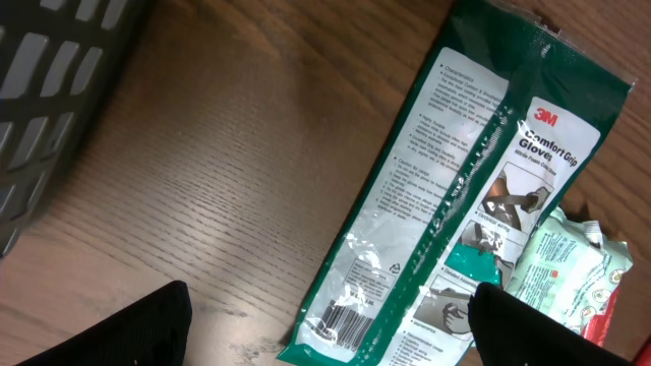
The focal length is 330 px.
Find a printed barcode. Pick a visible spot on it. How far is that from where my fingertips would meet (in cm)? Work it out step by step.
Where the fingertips would meet: pixel (324, 300), depth ≈ 9.5 cm
Printed barcode: pixel (344, 325), depth ≈ 25.1 cm
Ahead = object depth − fingertip depth = 25.1 − 9.5 = 15.6 cm
Right of the fingertips ≈ 1.3 cm
Down from the fingertips ≈ 7.5 cm
Straight-line distance = √(ahead² + right² + down²) = √(15.6² + 1.3² + 7.5²) = 17.4 cm
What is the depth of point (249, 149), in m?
0.23
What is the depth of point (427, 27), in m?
0.22
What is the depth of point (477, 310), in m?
0.09
